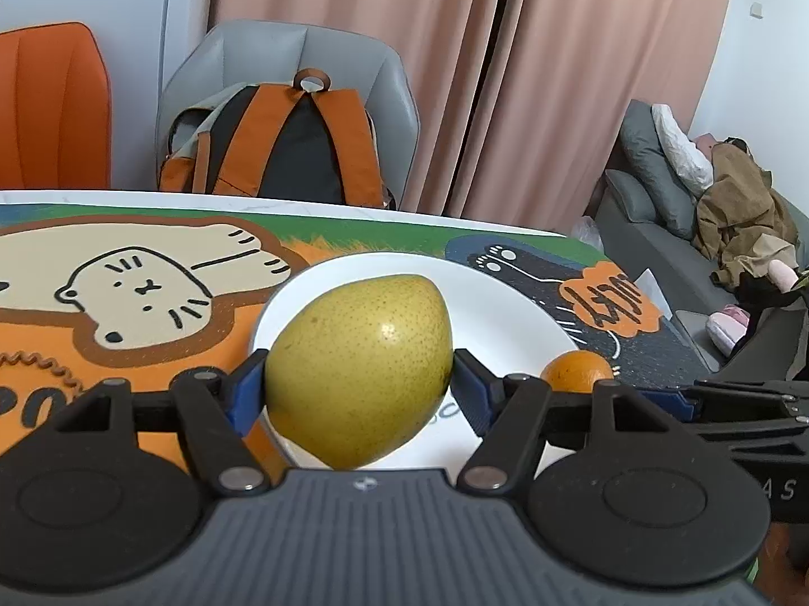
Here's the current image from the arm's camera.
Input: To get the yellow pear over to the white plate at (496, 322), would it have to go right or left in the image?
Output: Right
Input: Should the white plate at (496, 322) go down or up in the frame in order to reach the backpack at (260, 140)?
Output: Up
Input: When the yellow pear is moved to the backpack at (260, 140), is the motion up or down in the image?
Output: Up
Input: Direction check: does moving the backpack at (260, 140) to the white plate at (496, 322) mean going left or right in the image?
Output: Right
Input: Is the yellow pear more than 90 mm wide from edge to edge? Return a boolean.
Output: False
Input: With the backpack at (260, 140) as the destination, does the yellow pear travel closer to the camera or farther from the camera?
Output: Farther
